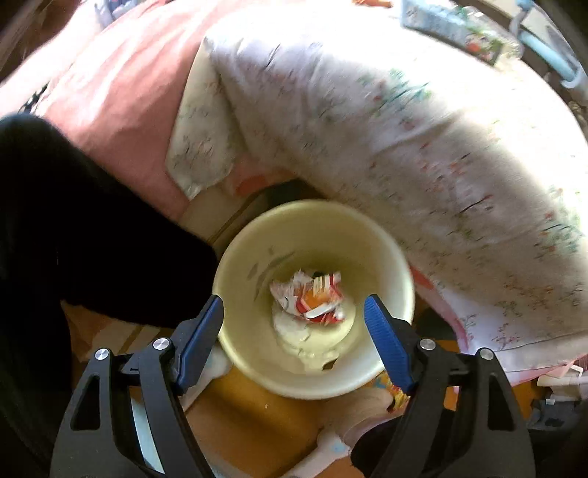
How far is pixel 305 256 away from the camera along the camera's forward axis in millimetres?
376

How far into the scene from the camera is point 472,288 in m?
0.153

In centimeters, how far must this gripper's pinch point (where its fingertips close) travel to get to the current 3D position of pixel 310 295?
27.4

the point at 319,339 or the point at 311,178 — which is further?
the point at 319,339

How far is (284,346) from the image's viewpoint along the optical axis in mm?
390

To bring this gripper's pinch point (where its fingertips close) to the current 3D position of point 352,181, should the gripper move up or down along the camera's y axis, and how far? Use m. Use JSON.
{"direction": "up", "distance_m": 0.085}

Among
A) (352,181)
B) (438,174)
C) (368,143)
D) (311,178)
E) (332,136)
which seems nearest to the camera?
(438,174)

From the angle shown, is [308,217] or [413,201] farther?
[308,217]

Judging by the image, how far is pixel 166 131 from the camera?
19.9cm

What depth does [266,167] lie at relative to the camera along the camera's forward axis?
301 millimetres

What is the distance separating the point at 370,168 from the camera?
14.9 cm

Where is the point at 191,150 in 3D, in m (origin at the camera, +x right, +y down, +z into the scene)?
(-0.116, -0.101, 0.227)

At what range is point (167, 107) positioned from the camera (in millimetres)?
180

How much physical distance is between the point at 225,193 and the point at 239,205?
59 millimetres

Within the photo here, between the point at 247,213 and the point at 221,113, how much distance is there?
0.833 feet

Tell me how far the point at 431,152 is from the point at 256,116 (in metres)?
0.165

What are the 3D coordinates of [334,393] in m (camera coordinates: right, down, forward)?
(0.042, 0.155, 0.186)

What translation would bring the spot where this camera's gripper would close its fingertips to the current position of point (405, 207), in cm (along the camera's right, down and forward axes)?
(8.5, -6.0, 2.7)

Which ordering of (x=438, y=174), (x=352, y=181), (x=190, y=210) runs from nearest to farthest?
(x=438, y=174) < (x=352, y=181) < (x=190, y=210)

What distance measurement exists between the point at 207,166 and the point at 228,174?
0.034 metres

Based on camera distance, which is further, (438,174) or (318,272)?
(318,272)

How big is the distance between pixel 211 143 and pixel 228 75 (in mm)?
88

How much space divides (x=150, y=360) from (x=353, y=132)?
0.157 meters

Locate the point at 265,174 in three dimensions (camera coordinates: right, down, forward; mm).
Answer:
(-41, -97, 331)

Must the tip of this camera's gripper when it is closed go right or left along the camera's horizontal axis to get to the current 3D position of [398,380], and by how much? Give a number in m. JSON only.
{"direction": "right", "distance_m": 0.037}

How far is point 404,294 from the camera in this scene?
0.701 feet

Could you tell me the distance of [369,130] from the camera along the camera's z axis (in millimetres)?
119
